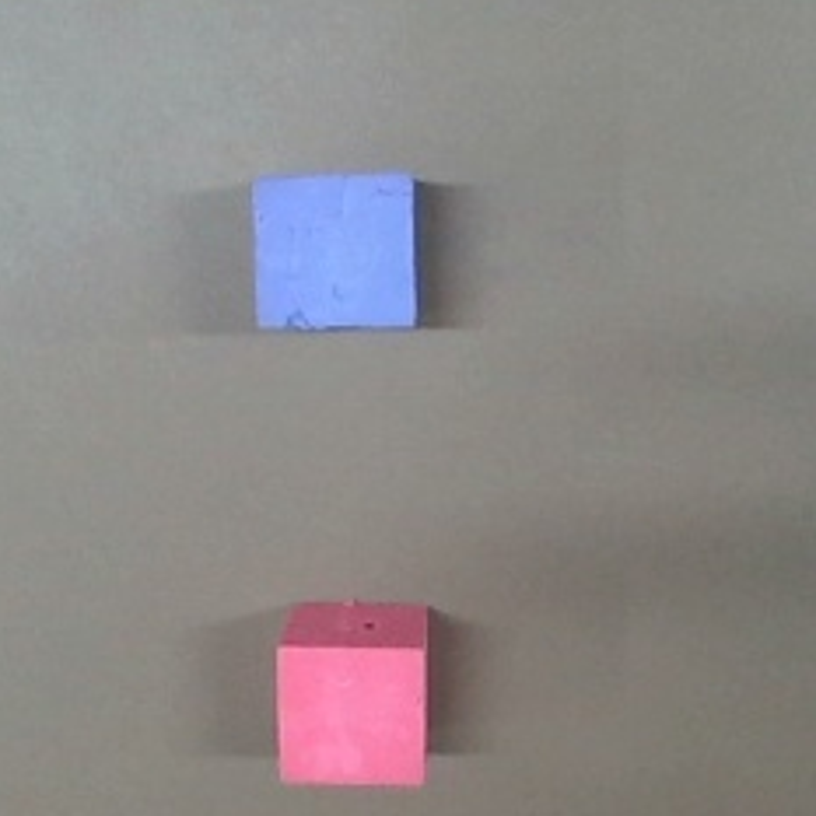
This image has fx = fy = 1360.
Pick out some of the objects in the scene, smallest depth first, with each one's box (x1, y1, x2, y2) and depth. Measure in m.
- blue cube: [252, 172, 417, 329]; 0.525 m
- pink cube: [277, 602, 431, 784]; 0.552 m

